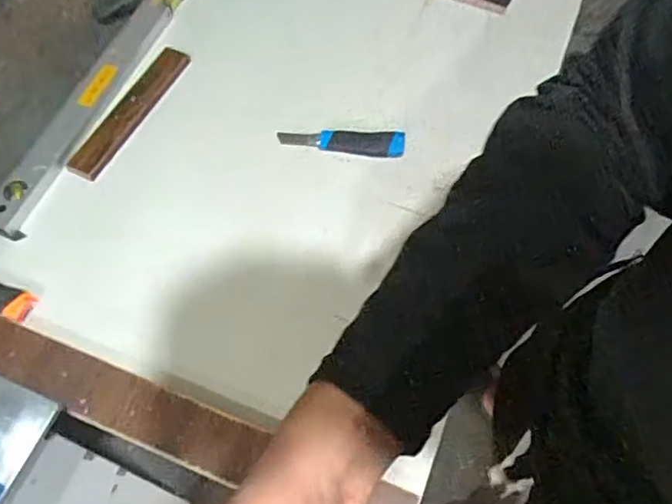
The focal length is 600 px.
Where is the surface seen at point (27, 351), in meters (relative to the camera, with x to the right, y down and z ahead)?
(-0.371, 0.120, 0.697)

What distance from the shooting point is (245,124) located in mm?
1405

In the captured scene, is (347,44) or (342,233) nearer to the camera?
(342,233)

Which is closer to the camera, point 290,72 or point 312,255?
point 312,255

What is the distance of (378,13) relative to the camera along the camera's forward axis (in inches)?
39.31

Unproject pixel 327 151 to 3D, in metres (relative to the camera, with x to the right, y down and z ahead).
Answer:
(-0.013, -0.143, 0.856)

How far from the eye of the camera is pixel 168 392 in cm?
68.2

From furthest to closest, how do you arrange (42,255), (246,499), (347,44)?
(347,44) → (42,255) → (246,499)

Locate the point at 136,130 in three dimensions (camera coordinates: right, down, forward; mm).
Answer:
(-286, -173, 848)

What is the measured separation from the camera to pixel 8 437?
634 mm

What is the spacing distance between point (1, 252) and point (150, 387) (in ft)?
0.968

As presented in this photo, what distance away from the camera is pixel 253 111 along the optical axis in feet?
4.538

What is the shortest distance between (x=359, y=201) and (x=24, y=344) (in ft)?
1.542

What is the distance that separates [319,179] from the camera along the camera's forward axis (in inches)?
33.64

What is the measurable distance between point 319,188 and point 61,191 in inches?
14.50

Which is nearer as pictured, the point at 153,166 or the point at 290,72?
the point at 153,166

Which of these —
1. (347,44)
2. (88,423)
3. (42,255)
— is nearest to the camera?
(88,423)

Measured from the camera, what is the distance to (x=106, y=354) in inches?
28.06

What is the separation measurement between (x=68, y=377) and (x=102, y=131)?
0.360 meters

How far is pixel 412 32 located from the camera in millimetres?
1003

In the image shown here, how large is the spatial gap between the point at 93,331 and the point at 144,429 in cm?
14.9

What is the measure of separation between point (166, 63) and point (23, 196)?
0.902ft

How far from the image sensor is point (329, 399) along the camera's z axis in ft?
0.955
